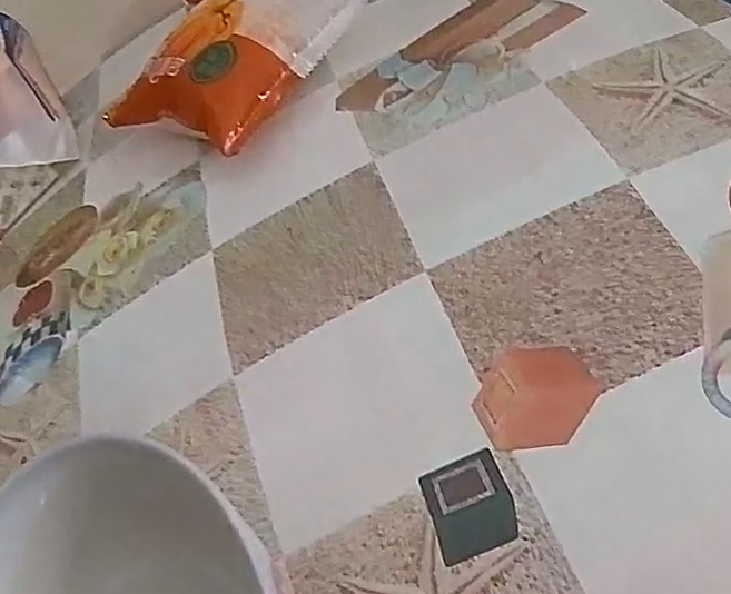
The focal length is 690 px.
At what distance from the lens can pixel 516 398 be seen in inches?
6.52

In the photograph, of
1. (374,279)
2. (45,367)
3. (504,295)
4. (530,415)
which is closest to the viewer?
(530,415)

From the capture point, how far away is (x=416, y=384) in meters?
0.180

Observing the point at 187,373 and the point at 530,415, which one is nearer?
the point at 530,415

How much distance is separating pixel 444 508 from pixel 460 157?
120 mm

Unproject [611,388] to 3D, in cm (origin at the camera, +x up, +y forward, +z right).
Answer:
(-2.2, 15.7, 5.9)

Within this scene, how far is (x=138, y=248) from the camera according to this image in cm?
27.2

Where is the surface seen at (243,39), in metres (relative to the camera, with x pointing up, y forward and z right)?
(0.106, 0.266, -0.055)

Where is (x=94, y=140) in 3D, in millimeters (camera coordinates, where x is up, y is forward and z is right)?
(91, 356, -154)

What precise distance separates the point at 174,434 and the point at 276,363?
0.040 meters

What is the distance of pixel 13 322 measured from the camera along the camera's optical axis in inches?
11.38

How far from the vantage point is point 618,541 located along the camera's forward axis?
0.135 meters

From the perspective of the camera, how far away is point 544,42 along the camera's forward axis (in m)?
0.250

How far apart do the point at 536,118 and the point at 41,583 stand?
0.669 ft

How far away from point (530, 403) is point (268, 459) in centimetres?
7.4

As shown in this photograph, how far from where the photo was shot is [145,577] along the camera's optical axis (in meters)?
0.153

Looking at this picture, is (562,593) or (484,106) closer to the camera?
(562,593)

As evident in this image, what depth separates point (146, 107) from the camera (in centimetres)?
29.2

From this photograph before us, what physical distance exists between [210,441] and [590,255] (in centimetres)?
12.2

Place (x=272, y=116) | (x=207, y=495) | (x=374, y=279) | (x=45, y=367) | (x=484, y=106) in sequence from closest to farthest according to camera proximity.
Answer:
(x=207, y=495)
(x=374, y=279)
(x=484, y=106)
(x=45, y=367)
(x=272, y=116)

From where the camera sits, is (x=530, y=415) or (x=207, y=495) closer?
(x=207, y=495)

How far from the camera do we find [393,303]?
0.653ft

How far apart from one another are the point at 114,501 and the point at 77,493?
10 millimetres
